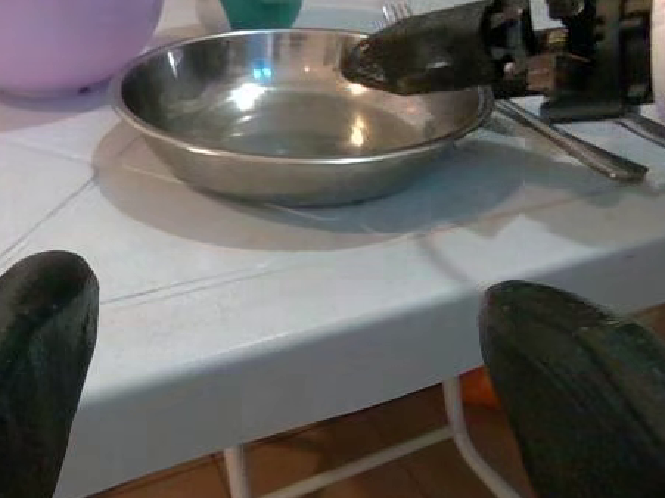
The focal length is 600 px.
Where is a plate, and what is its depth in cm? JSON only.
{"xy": [286, 111], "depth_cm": 28.8}
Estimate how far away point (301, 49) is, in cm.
30.6
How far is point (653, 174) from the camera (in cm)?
23.2
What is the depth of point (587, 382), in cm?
7.0
